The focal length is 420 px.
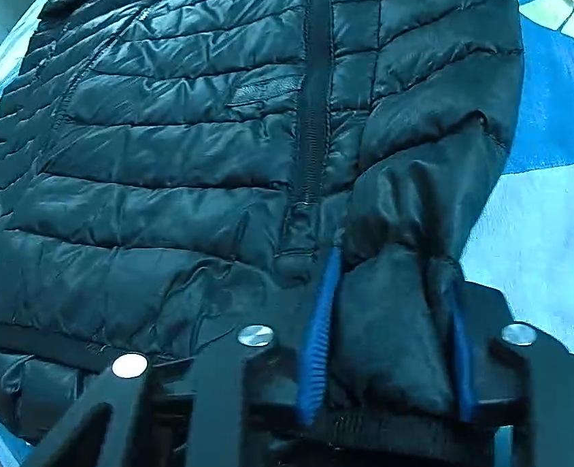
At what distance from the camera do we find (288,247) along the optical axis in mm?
150

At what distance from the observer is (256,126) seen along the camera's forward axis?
0.576ft

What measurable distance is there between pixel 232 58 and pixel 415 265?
155 millimetres

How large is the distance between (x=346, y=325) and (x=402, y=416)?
0.087 ft

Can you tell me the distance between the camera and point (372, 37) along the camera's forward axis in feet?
0.587

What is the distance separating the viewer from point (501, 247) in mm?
130

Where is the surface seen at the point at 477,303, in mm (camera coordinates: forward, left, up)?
(87, -42, -17)

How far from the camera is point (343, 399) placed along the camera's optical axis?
0.095 meters

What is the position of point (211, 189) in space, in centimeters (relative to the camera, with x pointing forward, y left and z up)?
(17.4, 3.2, 1.7)

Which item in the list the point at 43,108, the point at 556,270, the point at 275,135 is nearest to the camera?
the point at 556,270

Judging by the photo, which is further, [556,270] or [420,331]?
[556,270]

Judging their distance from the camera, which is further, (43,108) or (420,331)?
(43,108)

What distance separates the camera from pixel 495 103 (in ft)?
0.416

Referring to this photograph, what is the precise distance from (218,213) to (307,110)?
5.6 cm

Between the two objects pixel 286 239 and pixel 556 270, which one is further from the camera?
pixel 286 239

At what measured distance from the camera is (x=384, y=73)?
0.511ft

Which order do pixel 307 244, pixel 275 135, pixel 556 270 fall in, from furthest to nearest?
1. pixel 275 135
2. pixel 307 244
3. pixel 556 270

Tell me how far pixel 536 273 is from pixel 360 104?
0.329ft

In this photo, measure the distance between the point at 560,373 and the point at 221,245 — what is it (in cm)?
12.4

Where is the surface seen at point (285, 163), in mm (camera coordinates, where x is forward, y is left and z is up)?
(163, 1, 27)

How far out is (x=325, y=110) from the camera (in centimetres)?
17.2

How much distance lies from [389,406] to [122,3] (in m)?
0.382

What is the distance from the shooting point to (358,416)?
0.090m
